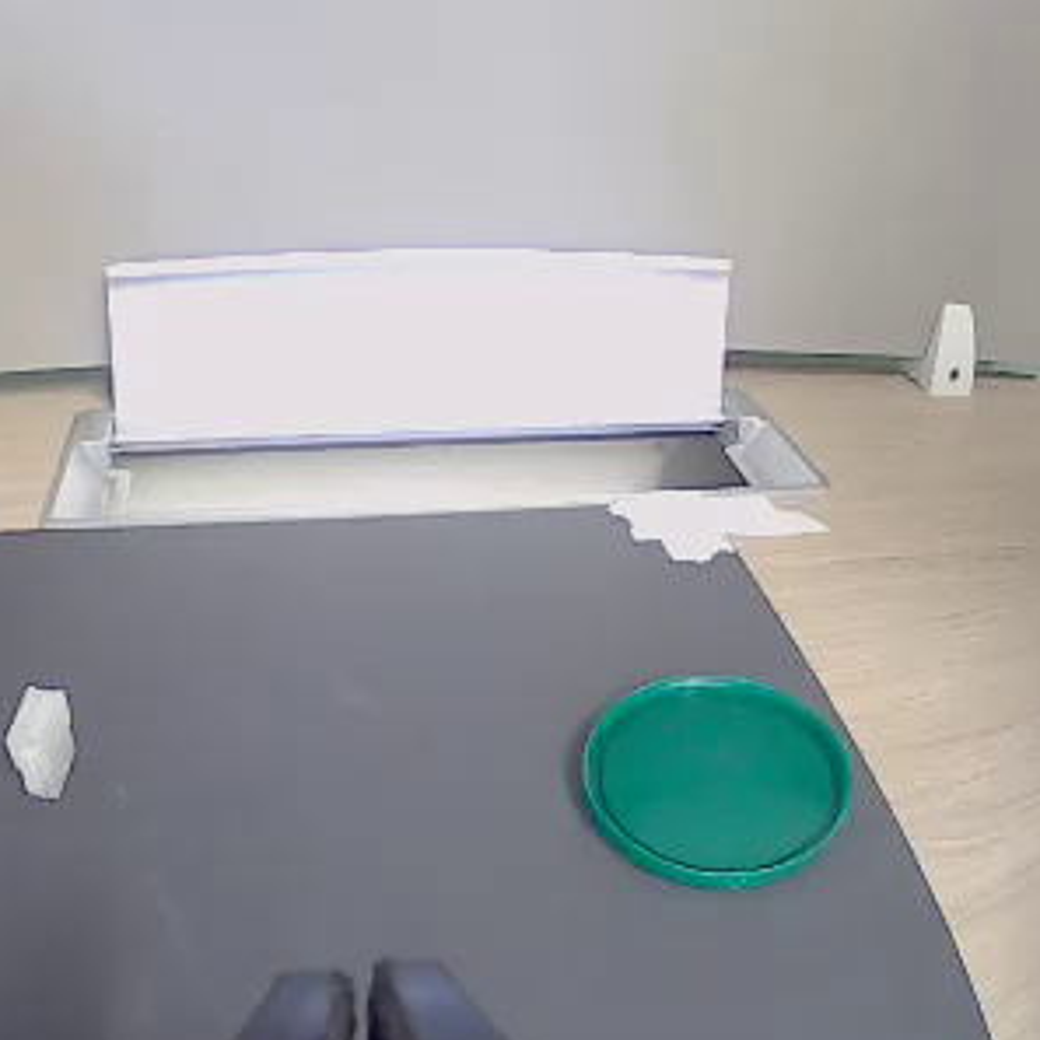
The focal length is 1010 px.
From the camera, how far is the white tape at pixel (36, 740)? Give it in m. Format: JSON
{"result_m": 0.252}
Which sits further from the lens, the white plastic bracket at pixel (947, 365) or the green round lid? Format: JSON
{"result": "white plastic bracket"}
